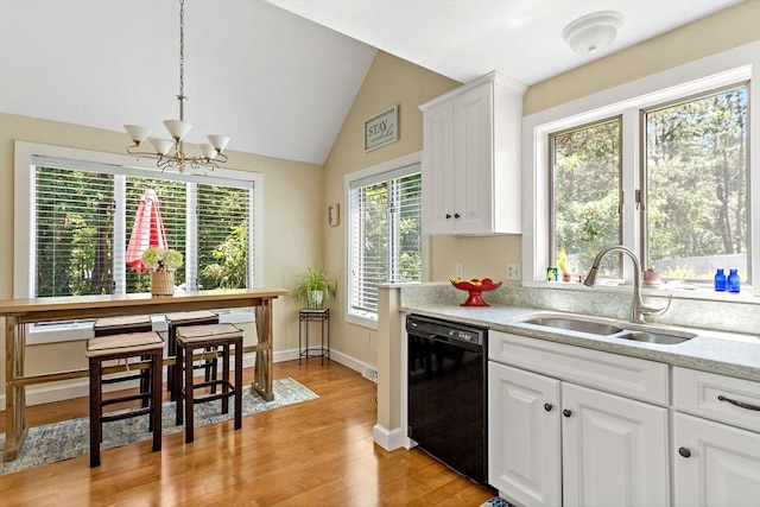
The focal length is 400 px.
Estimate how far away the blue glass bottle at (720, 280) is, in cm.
189.1
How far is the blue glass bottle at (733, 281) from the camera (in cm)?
185.0
